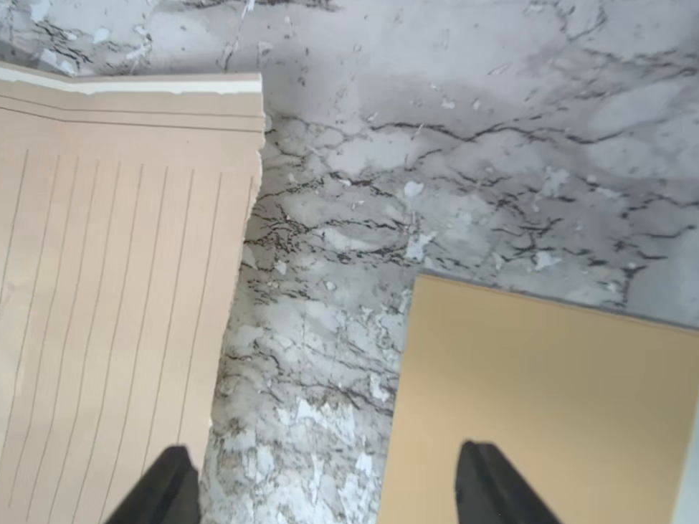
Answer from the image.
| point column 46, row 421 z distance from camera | 185 millimetres |
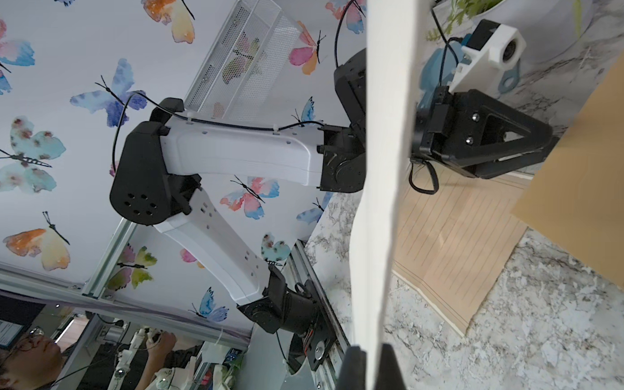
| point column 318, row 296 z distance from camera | 634 millimetres |
